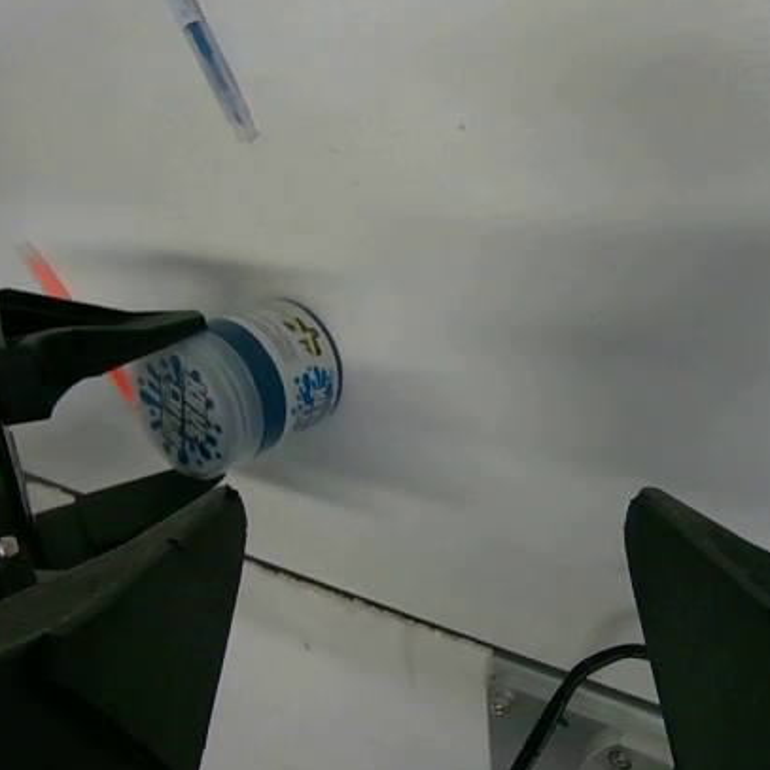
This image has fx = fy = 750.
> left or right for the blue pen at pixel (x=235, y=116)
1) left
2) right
1) left
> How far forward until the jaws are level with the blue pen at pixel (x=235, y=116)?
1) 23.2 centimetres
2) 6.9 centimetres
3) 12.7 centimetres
1) 23.2 centimetres
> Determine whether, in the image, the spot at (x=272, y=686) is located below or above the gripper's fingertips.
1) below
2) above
1) below
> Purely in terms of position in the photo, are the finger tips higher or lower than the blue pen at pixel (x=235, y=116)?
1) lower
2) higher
1) lower
